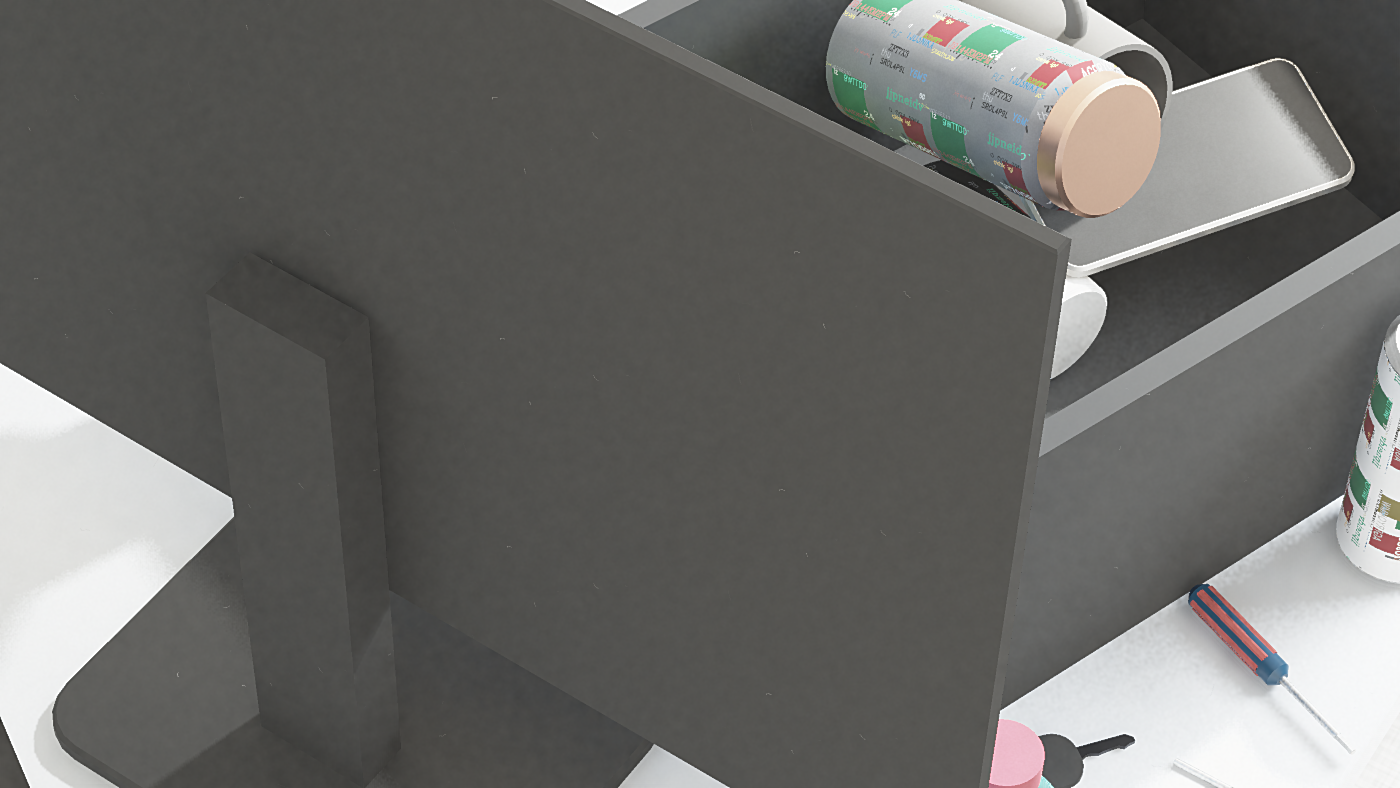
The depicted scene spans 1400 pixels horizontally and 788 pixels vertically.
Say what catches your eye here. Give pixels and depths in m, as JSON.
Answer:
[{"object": "screwdriver", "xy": [1252, 649], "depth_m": 1.483}, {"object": "jar", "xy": [996, 101], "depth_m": 1.454}]

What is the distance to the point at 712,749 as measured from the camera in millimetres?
1294

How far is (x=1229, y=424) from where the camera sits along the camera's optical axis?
1434 millimetres

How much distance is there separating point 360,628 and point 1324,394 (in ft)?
1.407

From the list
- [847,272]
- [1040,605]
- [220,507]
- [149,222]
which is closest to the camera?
[847,272]

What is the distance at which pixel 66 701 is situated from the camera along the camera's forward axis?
1.454 m

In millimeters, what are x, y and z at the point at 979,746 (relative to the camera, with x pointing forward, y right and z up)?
(1186, 96, -121)

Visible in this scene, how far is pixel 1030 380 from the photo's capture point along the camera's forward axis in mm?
1041

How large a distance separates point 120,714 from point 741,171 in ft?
1.677

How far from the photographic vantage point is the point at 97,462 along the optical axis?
5.094 feet

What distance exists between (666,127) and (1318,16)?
0.651m

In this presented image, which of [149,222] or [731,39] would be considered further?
[731,39]

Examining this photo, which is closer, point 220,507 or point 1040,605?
point 1040,605

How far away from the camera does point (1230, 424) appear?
4.708ft

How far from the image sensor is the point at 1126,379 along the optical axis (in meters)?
1.373

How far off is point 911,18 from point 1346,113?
0.866 ft

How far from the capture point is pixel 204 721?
1.449 meters

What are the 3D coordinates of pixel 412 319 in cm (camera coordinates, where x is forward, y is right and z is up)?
(122.4, -10.2, 2.7)
